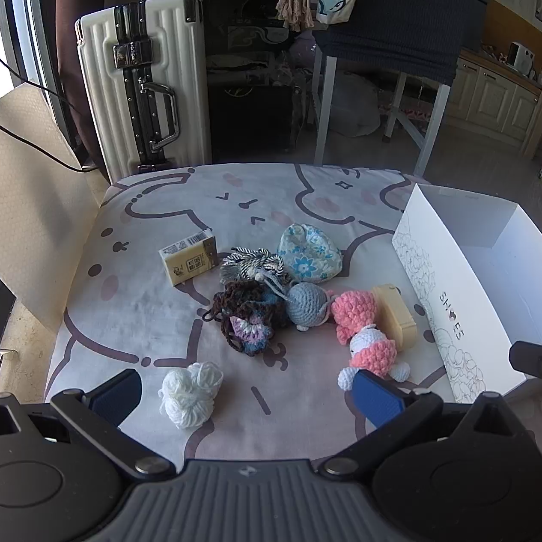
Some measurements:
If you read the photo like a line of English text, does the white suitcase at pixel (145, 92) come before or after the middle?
Before
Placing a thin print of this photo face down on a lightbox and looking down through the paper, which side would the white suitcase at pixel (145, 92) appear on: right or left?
Right
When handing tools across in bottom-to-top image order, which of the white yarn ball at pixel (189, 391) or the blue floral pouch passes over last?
The blue floral pouch
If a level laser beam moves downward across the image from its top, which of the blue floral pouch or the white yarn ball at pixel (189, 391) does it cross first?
The blue floral pouch
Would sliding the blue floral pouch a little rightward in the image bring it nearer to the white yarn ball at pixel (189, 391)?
No
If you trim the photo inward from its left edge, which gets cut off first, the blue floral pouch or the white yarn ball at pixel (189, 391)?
The white yarn ball
